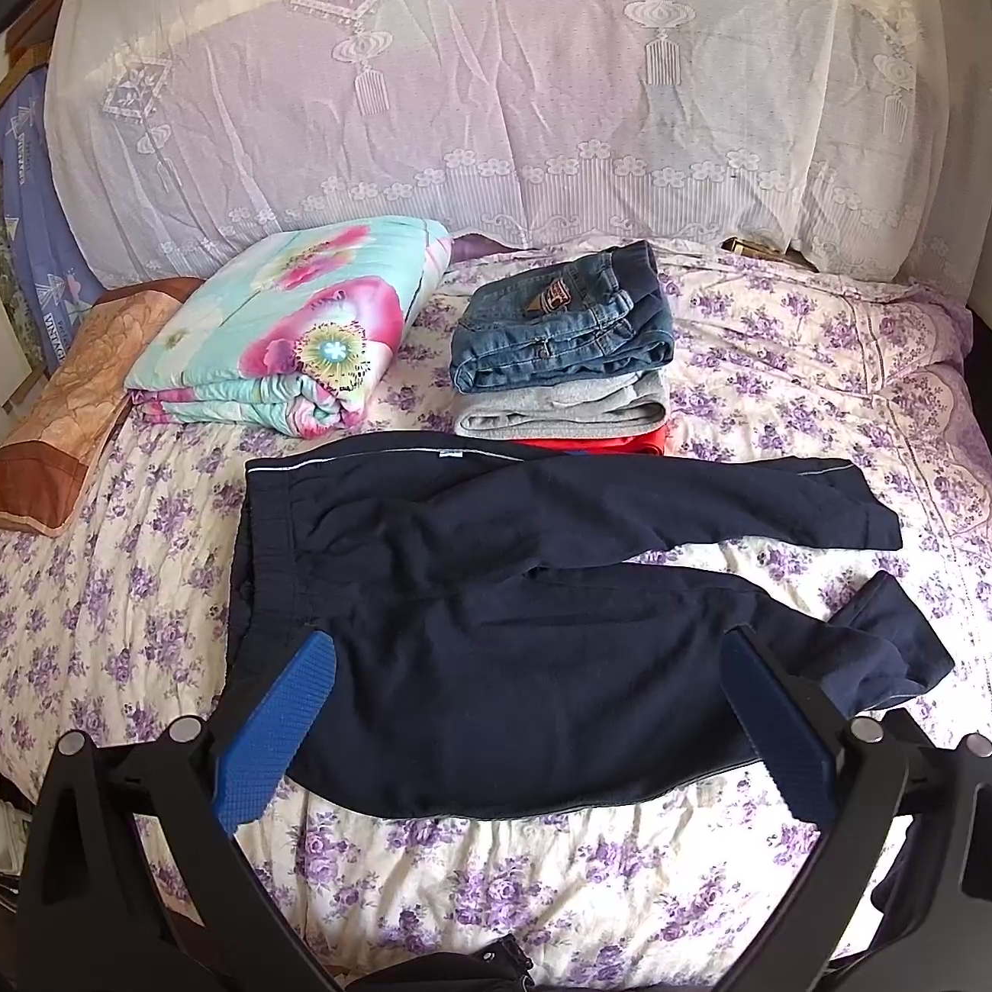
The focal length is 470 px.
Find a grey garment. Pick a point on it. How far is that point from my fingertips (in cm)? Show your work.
Where the fingertips would meet: pixel (524, 623), depth ≈ 13.1 cm
Grey garment: pixel (629, 404), depth ≈ 49.1 cm
Forward = object depth − fingertip depth = 49.1 − 13.1 = 36.0 cm
Right of the fingertips ≈ 11.3 cm
Down from the fingertips ≈ -13.9 cm
Distance = √(forward² + right² + down²) = √(36.0² + 11.3² + (-13.9)²) = 40.2 cm
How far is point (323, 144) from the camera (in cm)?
56.6
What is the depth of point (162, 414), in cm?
54.6
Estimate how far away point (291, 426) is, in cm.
51.9
